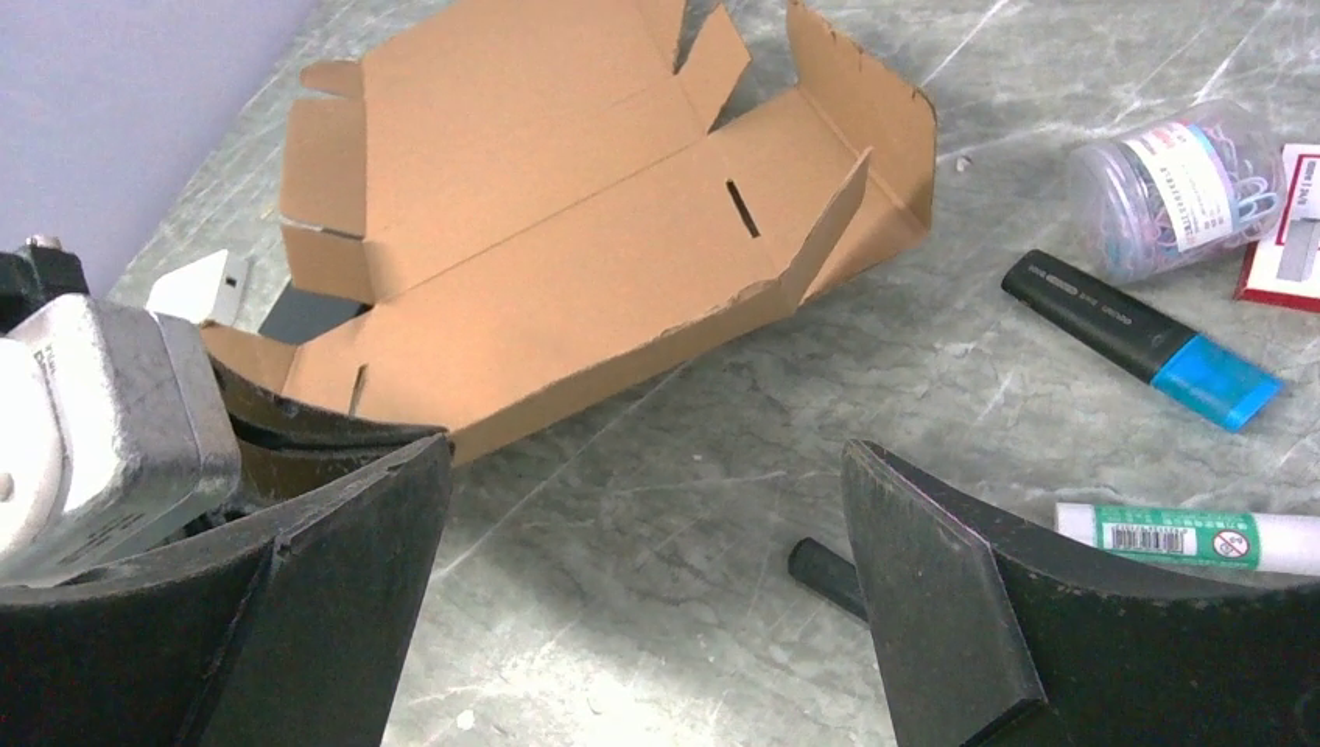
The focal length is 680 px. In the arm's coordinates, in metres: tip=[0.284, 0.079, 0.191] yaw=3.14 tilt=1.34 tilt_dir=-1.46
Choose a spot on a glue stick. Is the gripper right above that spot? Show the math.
Glue stick: pixel (1152, 536)
Spot straight below the gripper: (827, 570)
Gap right in the picture: about 0.120 m
Gap up in the picture: about 0.002 m
Picture right, in the arm's axes = (cos(yaw), sin(yaw)) = (cos(3.14), sin(3.14)) = (-1.000, 0.002)
Picture up, in the arm's axes = (-sin(yaw), cos(yaw)) = (-0.002, -1.000)
Move = gap right * picture right + gap up * picture up = 0.120 * (-1.000, 0.002) + 0.002 * (-0.002, -1.000) = (-0.120, -0.002) m
New position = tip + move = (0.284, 0.079) + (-0.120, -0.002) = (0.164, 0.077) m
Distance to move = sqrt((-0.120)^2 + (-0.002)^2) = 0.120 m
Lined up (within 0.02 m)? 0.120 >= 0.02, so no
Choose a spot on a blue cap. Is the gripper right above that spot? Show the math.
Blue cap: pixel (1221, 388)
Spot straight below the gripper: (827, 570)
Gap right in the picture: about 0.155 m
Gap up in the picture: about 0.054 m
Picture right, in the arm's axes = (cos(yaw), sin(yaw)) = (cos(3.14), sin(3.14)) = (-1.000, 0.002)
Picture up, in the arm's axes = (-sin(yaw), cos(yaw)) = (-0.002, -1.000)
Move = gap right * picture right + gap up * picture up = 0.155 * (-1.000, 0.002) + 0.054 * (-0.002, -1.000) = (-0.155, -0.054) m
New position = tip + move = (0.284, 0.079) + (-0.155, -0.054) = (0.129, 0.025) m
Distance to move = sqrt((-0.155)^2 + (-0.054)^2) = 0.164 m
Lined up (within 0.02 m)? 0.164 >= 0.02, so no
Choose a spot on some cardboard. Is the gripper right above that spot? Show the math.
Cardboard: pixel (565, 237)
Spot straight below the gripper: (827, 570)
Gap right in the picture: about -0.143 m
Gap up in the picture: about 0.211 m
Picture right, in the arm's axes = (cos(yaw), sin(yaw)) = (cos(3.14), sin(3.14)) = (-1.000, 0.002)
Picture up, in the arm's axes = (-sin(yaw), cos(yaw)) = (-0.002, -1.000)
Move = gap right * picture right + gap up * picture up = -0.143 * (-1.000, 0.002) + 0.211 * (-0.002, -1.000) = (0.143, -0.211) m
New position = tip + move = (0.284, 0.079) + (0.143, -0.211) = (0.427, -0.132) m
Distance to move = sqrt(0.143^2 + (-0.211)^2) = 0.255 m
Lined up (within 0.02 m)? 0.255 >= 0.02, so no
